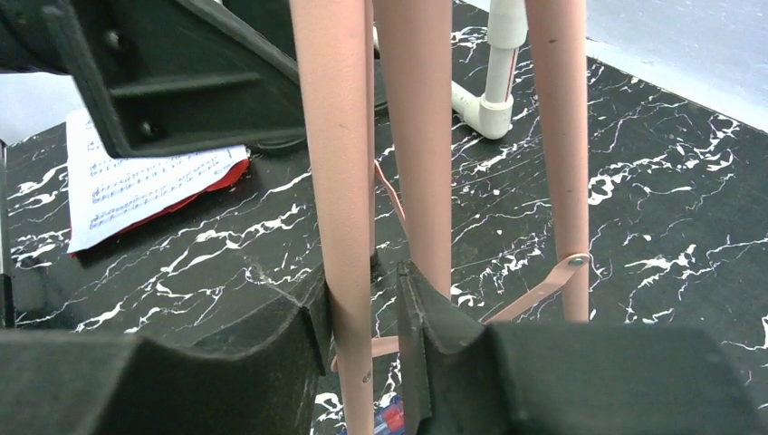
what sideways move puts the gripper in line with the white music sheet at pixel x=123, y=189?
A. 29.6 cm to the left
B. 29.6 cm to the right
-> A
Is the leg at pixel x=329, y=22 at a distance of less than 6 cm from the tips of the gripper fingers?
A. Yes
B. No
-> B
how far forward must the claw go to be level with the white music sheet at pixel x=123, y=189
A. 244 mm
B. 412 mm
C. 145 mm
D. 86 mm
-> A
